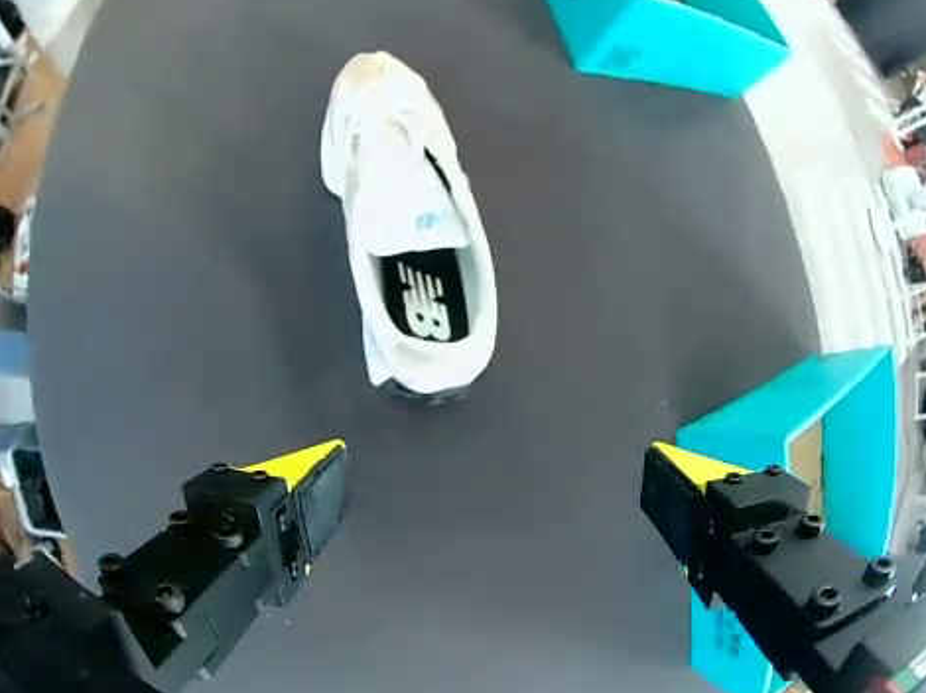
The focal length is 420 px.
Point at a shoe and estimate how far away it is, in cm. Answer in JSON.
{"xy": [408, 239], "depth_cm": 24.0}
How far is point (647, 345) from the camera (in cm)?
38.8
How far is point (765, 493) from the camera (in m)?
0.063
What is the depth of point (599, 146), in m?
0.415
